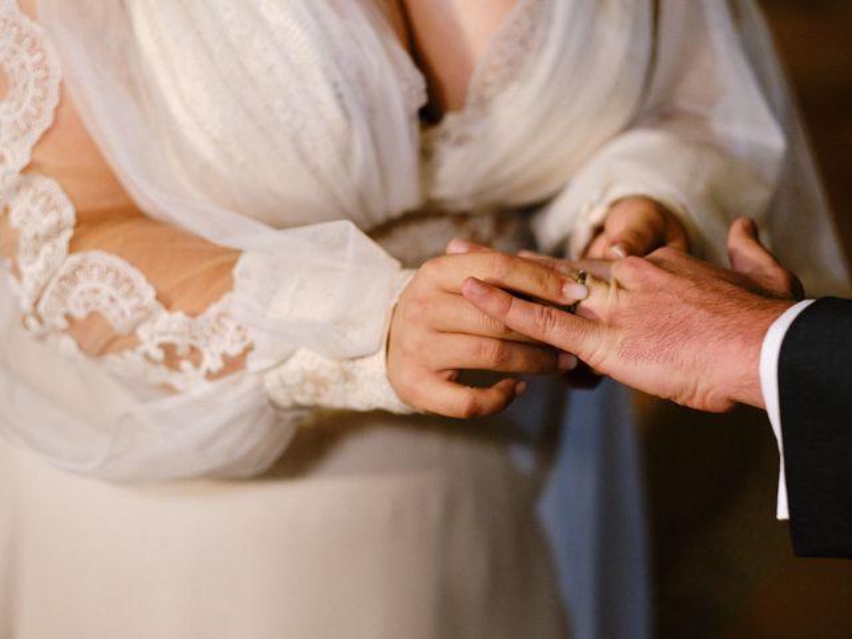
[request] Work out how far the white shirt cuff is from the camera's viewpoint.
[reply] 85.1 cm
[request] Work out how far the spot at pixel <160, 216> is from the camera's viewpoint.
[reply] 99.4 cm
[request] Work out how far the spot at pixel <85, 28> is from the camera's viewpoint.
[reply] 93.7 cm
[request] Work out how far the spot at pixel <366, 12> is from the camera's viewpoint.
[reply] 98.8 cm
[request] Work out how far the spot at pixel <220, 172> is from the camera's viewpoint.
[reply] 98.6 cm
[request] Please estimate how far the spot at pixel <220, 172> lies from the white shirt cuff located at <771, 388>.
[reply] 35.4 cm
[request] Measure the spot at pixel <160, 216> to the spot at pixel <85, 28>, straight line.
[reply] 12.3 cm
